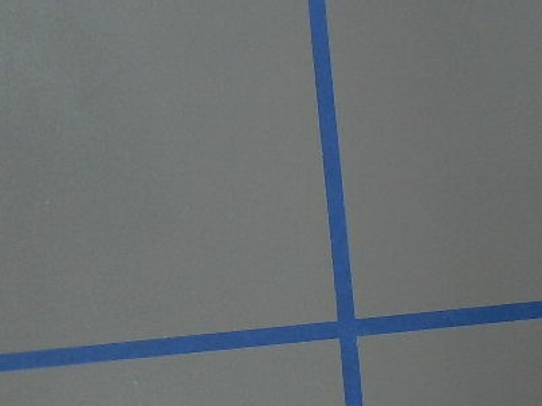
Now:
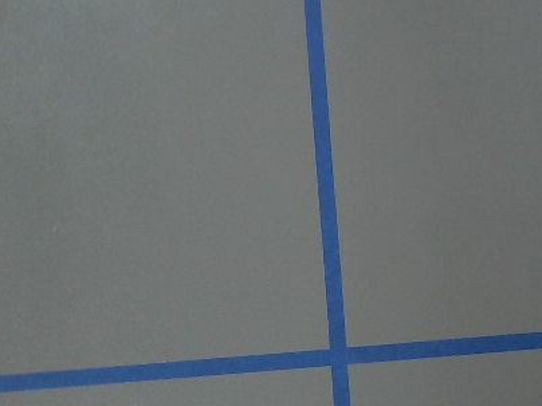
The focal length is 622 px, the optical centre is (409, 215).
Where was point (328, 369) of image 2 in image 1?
[336, 341]
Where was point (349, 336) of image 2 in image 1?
[357, 308]
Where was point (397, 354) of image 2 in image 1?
[408, 325]
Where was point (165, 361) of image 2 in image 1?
[166, 336]
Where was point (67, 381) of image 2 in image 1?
[63, 359]
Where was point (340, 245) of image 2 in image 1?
[347, 214]
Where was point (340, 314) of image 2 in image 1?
[348, 284]
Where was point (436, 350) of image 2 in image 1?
[448, 320]
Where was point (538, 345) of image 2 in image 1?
out of view
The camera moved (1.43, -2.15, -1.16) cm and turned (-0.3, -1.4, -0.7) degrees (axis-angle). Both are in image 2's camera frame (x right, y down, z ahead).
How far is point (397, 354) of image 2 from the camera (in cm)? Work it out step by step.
Same point in image 1: (408, 325)
Lens distortion: small
Without the rotation = (408, 325) rotated by (0.3, 1.4, 0.7) degrees = (422, 322)
Parallax in y = 322 - 354 = -32 px
Pixels from centre = 322 - 215 = 107 px
Depth = (focal length * move down - pixels from centre * move ahead) / parallax = (622 * (-2.15) - 107 * (-1.16)) / (-32) = (-1337.3 - (-124.12)) / (-32) = -1213.18 / (-32) = 37.9 cm
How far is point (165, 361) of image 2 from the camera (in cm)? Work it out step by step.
Same point in image 1: (166, 336)
Lens distortion: small
Without the rotation = (166, 336) rotated by (0.3, 1.4, 0.7) degrees = (182, 329)
Parallax in y = 329 - 361 = -32 px
Pixels from centre = 329 - 215 = 114 px
Depth = (focal length * move down - pixels from centre * move ahead) / parallax = (622 * (-2.15) - 114 * (-1.16)) / (-32) = (-1337.3 - (-132.24)) / (-32) = -1205.06 / (-32) = 37.7 cm
